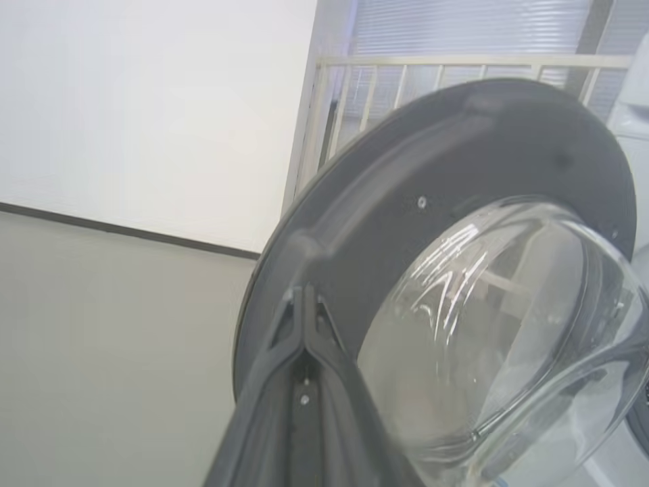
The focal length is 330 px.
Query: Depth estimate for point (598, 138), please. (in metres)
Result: ~0.247 metres
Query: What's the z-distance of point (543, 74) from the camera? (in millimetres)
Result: ~1042 millimetres
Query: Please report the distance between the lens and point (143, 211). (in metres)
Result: ~1.437 metres
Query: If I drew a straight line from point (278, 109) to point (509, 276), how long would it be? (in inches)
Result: ~53.7 inches
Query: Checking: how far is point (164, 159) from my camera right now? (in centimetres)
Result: ~140.9 centimetres
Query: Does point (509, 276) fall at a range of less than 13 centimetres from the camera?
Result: No
